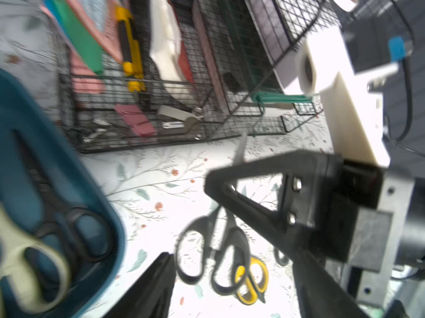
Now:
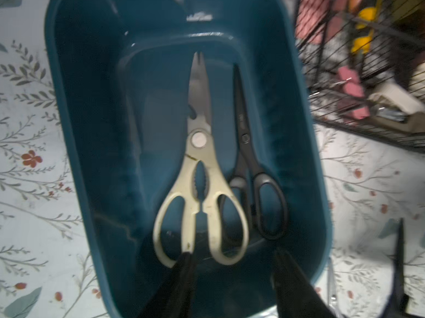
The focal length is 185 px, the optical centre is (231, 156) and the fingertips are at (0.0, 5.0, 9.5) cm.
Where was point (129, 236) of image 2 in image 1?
out of view
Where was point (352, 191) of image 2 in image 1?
[175, 186]
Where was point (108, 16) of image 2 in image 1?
out of view
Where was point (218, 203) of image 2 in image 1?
[24, 257]
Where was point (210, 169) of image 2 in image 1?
[0, 232]
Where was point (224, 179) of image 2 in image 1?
[25, 233]
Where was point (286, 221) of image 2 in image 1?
[110, 237]
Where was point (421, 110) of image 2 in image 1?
[190, 116]
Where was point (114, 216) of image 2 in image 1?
out of view
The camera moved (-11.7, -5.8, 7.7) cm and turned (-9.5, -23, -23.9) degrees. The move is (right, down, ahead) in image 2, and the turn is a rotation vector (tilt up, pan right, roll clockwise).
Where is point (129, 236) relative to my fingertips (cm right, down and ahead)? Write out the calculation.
In image 1: out of view, so can't triangulate
Estimated depth ≈ 14.9 cm
Right of the camera ≈ -8.2 cm
Down from the camera ≈ 6.1 cm
Offset = (right, down, depth) - fingertips = (-8.2, 6.1, 14.9) - (0.0, 5.0, 9.5) = (-8.2, 1.1, 5.4) cm
Between the fingers? no
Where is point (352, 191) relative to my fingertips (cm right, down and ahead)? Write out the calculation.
In image 1: (175, 186)
Lens distortion: small
With the camera's turn undone = (175, 186) rotated by (9.5, 23, 23.9) degrees = (248, 146)
Parallax in x = 248 - 352 = -104 px
Pixels from centre = 248 - 231 = 17 px
Depth = (focal length × move right - pixels from centre × move ahead) / parallax = (185 × (-11.7) - 17 × 7.7) / (-104) = (-2164.5 - 130.9) / (-104) = -2295.4 / (-104) = 22.1 cm
Right of the camera ≈ 14.4 cm
Down from the camera ≈ 3.9 cm
Offset = (right, down, depth) - fingertips = (14.4, 3.9, 22.1) - (0.0, 5.0, 9.5) = (14.4, -1.1, 12.6) cm
Between the fingers? no
